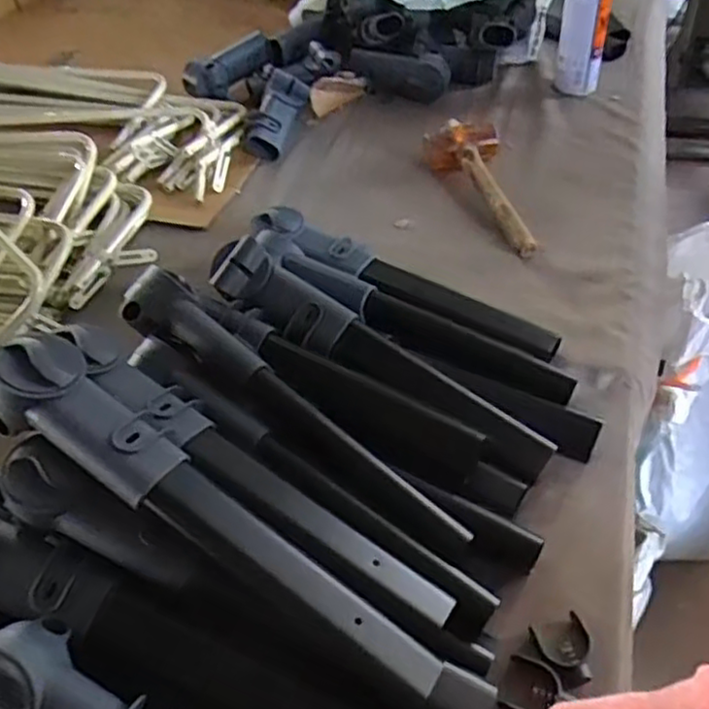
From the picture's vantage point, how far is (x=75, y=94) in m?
1.183

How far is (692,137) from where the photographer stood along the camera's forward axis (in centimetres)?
235.0

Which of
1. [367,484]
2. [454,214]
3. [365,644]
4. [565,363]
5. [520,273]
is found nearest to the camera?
[365,644]

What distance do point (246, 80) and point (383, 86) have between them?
9.43 inches

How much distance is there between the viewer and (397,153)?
1.013 meters

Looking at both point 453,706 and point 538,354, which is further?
point 538,354

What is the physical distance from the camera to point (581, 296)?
0.797 metres

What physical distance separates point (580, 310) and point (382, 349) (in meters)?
0.245

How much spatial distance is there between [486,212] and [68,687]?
2.305ft

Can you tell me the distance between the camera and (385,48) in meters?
1.152

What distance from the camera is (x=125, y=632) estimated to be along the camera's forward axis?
490mm

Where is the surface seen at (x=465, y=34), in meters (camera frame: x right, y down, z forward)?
(0.198, -0.568, 1.241)

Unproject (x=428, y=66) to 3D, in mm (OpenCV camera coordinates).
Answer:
(121, -468, 1136)

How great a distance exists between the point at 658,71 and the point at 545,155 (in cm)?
34.6

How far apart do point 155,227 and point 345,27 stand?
51.4 cm

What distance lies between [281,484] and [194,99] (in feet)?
2.664

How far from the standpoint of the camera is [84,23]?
1.590 m

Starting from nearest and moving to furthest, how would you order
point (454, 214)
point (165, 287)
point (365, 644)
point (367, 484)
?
point (365, 644) → point (367, 484) → point (165, 287) → point (454, 214)

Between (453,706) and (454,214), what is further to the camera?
(454,214)

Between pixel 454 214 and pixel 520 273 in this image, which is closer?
pixel 520 273

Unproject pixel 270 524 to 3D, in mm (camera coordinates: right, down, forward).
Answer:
(-62, 125, 513)

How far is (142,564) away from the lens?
0.501 meters

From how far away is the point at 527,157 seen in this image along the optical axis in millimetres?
1006
